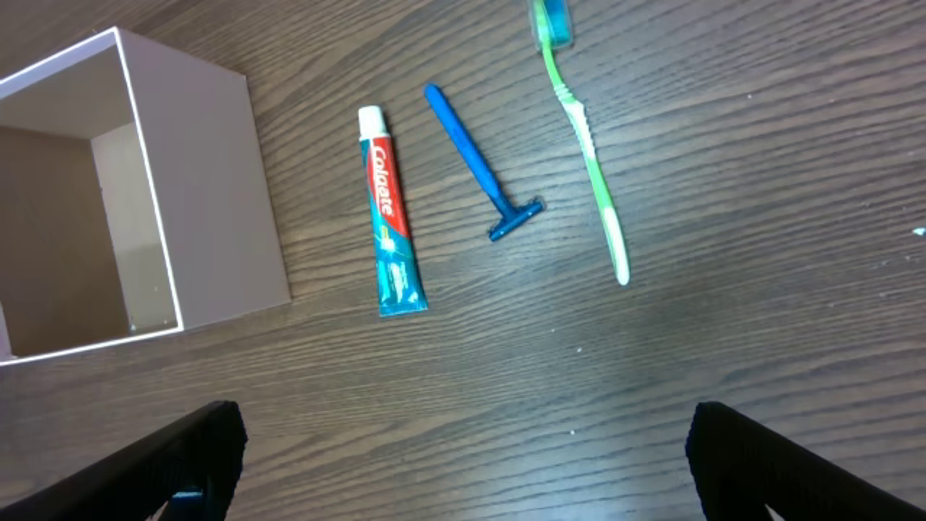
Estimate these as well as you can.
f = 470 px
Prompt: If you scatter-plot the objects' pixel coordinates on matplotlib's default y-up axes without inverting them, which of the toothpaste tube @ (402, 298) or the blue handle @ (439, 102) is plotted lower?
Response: the blue handle

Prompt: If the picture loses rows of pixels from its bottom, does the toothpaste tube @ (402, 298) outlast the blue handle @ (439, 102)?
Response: no

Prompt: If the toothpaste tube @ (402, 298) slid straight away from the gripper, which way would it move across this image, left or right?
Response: left

